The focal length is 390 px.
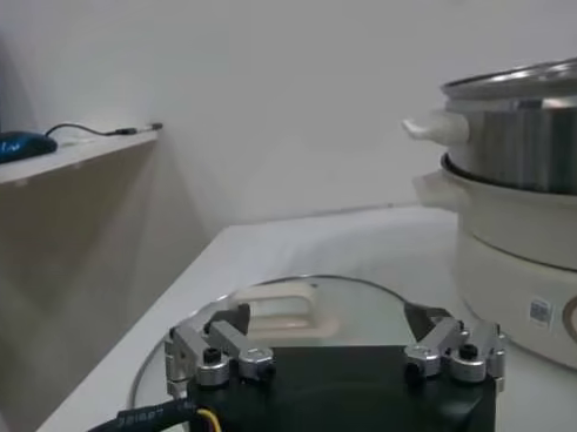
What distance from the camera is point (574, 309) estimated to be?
26.1cm

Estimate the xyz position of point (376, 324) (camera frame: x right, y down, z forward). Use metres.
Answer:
(0.089, 0.110, 0.386)

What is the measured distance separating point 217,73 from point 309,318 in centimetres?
51.6

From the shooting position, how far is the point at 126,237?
0.844 m

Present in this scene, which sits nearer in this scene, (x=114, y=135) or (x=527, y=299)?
(x=527, y=299)

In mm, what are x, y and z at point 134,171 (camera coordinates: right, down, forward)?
(-309, -89, 794)

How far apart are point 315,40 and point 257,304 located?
1.571ft

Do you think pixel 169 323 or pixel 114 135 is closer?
pixel 169 323

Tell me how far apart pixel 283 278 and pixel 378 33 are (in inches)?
16.90

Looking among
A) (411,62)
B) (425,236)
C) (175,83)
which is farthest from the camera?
(175,83)

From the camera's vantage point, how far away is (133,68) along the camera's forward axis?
734 mm

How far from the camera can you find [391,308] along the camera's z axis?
1.330 feet

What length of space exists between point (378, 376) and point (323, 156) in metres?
0.590

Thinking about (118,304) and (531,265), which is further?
(118,304)

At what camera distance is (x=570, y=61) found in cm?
41.7

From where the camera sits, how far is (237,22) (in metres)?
0.670

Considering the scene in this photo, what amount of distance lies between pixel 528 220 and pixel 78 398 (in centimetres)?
42.7

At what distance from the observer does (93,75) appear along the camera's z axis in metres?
0.754

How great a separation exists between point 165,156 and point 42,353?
25.17 inches

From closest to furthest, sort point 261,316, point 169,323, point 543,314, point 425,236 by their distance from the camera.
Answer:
point 543,314 < point 261,316 < point 169,323 < point 425,236

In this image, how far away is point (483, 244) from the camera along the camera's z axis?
1.065 ft

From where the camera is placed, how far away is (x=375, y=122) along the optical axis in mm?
676

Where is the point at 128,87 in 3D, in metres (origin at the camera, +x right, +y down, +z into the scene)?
(-0.302, -0.244, 0.747)
